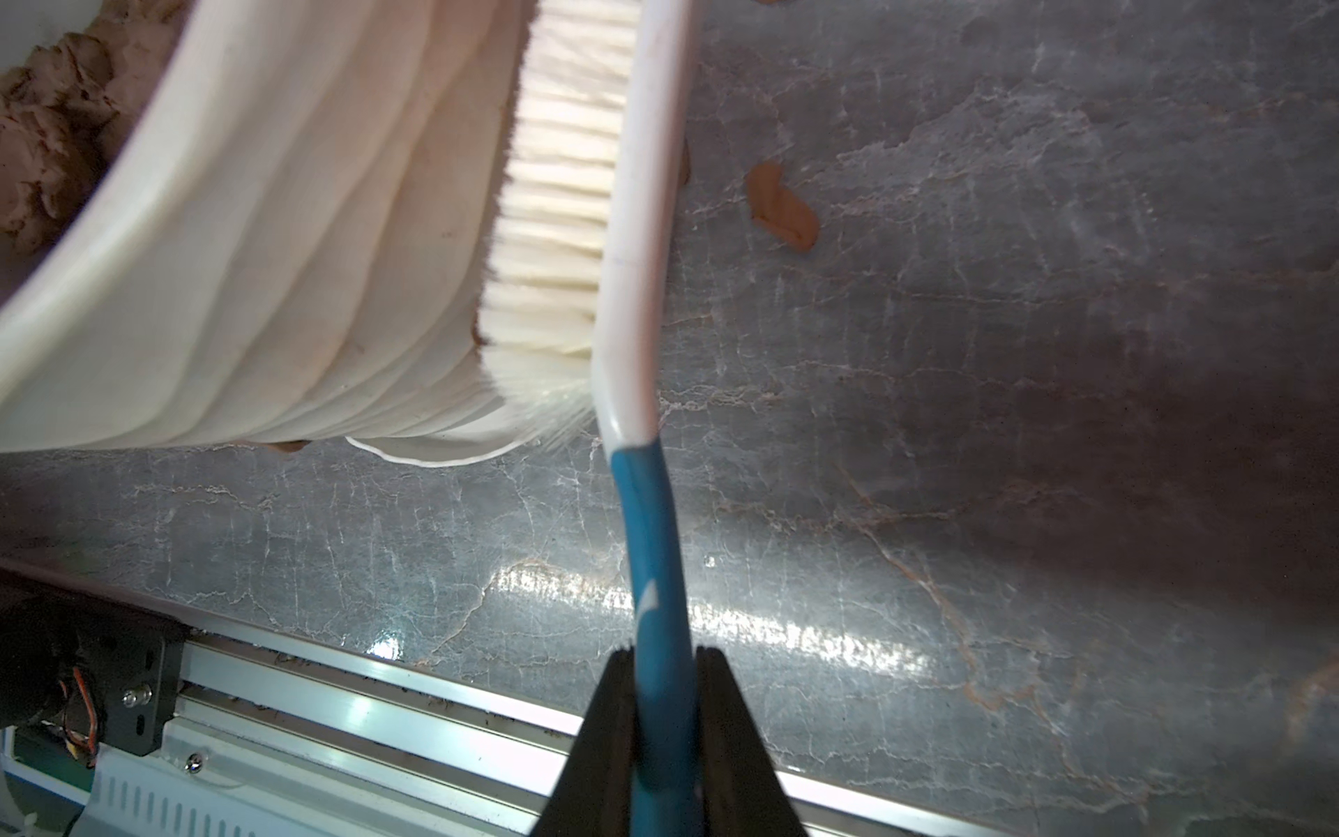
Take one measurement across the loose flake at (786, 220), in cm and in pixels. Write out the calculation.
Real size ≈ 4.6 cm
Endpoints: (751, 169), (807, 251)
Apparent size = √((807 − 751)² + (251 − 169)²) = 99 px
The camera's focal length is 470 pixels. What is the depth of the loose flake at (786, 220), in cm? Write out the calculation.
Distance from the camera = focal length × real size / apparent size = 470 × 4.6 / 99 = 21.8 cm
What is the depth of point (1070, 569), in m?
0.183
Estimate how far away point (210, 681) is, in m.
0.274
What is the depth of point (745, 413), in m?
0.214
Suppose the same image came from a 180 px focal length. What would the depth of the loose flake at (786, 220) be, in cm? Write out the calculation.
Distance from the camera = focal length × real size / apparent size = 180 × 4.6 / 99 = 8.4 cm
